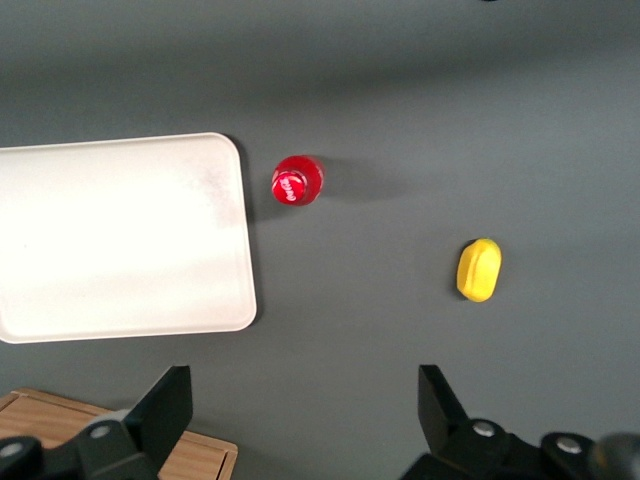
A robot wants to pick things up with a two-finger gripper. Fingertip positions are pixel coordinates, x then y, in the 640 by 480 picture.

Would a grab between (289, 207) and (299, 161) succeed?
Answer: Yes

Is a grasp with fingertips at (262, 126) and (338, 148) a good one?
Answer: No

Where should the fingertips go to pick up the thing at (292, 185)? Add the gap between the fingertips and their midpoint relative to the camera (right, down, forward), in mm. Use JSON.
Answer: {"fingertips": [[268, 152], [322, 213]], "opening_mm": 73, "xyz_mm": [-26, -52, 348]}

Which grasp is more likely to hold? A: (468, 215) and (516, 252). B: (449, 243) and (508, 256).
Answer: B

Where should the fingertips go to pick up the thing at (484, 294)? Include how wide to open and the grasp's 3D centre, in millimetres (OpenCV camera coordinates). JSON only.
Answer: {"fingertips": [[458, 296], [492, 236]], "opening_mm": 90, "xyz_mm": [198, 35, 505]}

